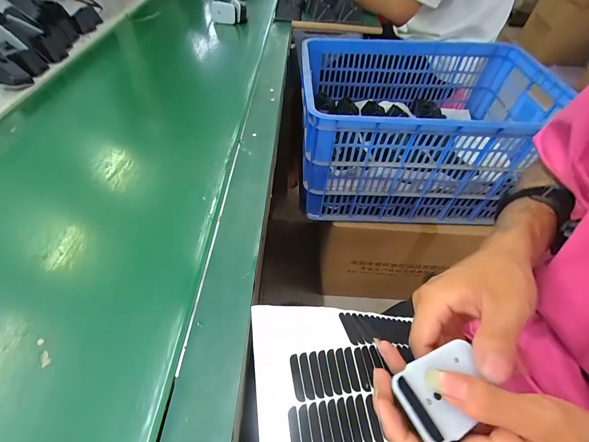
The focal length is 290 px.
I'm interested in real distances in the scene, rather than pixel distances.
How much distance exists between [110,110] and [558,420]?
4.529ft

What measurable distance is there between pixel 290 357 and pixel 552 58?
277.4 centimetres

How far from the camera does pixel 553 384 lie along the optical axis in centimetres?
28.7

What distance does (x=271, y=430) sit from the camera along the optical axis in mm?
227

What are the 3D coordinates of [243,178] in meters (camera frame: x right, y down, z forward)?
(-0.072, -0.059, 0.404)

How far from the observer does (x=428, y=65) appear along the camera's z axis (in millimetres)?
819

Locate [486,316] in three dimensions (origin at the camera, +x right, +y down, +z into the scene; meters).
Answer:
(0.135, 0.068, 0.208)

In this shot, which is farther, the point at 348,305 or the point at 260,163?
the point at 348,305

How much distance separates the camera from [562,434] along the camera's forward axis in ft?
0.533

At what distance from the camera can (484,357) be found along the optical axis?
7.52 inches

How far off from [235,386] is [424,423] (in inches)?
5.46

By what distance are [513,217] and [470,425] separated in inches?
7.72

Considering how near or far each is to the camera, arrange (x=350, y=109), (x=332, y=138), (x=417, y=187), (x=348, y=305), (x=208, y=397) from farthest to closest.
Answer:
(x=348, y=305), (x=350, y=109), (x=417, y=187), (x=332, y=138), (x=208, y=397)

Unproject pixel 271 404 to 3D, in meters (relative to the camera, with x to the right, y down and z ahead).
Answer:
(-0.019, 0.151, 0.236)

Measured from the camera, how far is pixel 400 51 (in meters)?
0.796

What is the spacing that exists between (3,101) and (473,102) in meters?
1.120

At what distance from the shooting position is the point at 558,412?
167 millimetres

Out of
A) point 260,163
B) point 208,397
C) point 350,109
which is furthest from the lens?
point 350,109

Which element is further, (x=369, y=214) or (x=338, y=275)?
(x=338, y=275)

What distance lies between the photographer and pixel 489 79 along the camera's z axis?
0.827 m

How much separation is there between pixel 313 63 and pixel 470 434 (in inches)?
33.63

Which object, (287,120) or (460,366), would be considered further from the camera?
(287,120)

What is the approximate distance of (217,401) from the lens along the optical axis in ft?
0.731
